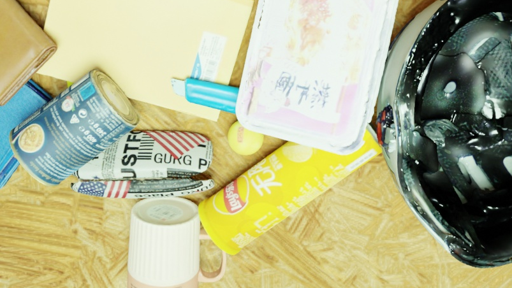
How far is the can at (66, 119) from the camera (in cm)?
60.8
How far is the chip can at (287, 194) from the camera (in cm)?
64.6
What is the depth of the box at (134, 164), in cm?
66.5
